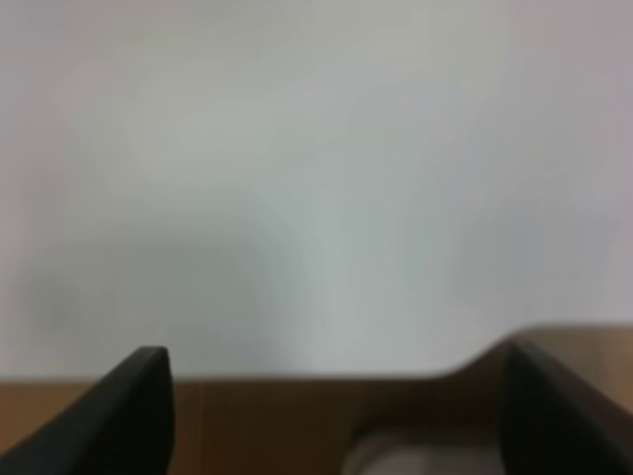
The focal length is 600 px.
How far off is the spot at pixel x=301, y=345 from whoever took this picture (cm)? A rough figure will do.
The spot at pixel x=301, y=345 sits about 30 cm away.

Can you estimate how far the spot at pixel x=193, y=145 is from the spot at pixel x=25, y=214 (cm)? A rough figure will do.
They're about 9 cm apart.

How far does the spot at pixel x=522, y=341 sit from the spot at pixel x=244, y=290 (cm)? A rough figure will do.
I get 15 cm.

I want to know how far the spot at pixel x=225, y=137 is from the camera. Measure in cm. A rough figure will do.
I'd say 31 cm.

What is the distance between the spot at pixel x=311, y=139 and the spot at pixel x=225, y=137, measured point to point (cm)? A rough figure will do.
About 4 cm, straight-line.

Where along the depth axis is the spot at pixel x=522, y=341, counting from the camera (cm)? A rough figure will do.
Approximately 31 cm.

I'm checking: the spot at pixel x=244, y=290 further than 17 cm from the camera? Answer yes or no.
yes

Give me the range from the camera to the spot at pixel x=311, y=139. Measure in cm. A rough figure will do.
It's roughly 31 cm from the lens.

